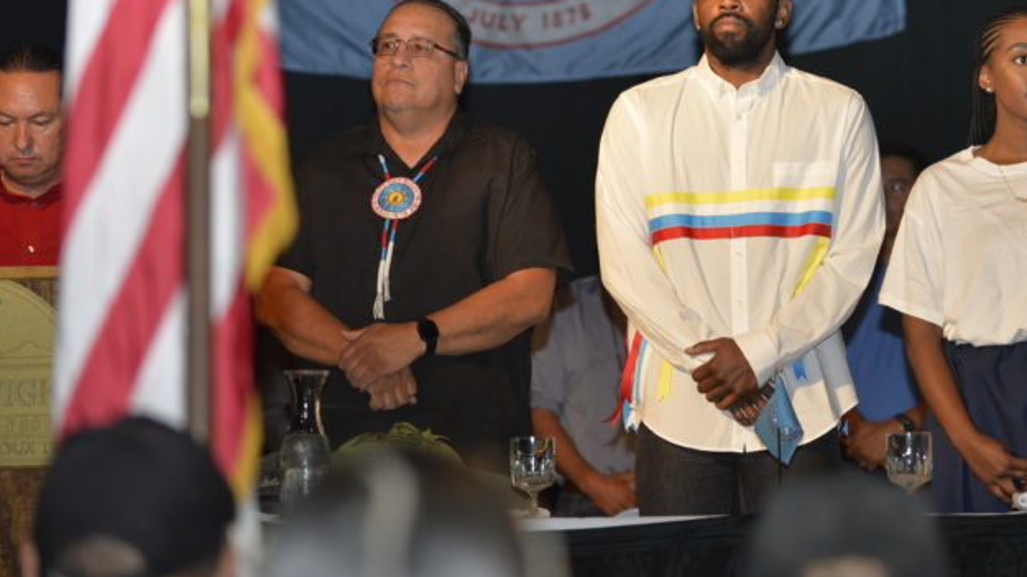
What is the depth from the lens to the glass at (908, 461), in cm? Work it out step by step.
Opposite edges: (910, 431), (910, 491)
True size across the view ≈ 11.3 cm
Size in the image = 491 - 431 = 60 px
Focal length ≈ 5130 px
Distance = focal length · true size / size in the image = 5130 · 11.3 / 60 = 966.2 cm
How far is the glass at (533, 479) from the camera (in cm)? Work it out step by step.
Opposite edges: (535, 434), (539, 513)
True size across the view ≈ 14.9 cm
Size in the image = √((539 - 535)² + (513 - 434)²) = 79 px
Distance = focal length · true size / size in the image = 5130 · 14.9 / 79 = 967.6 cm
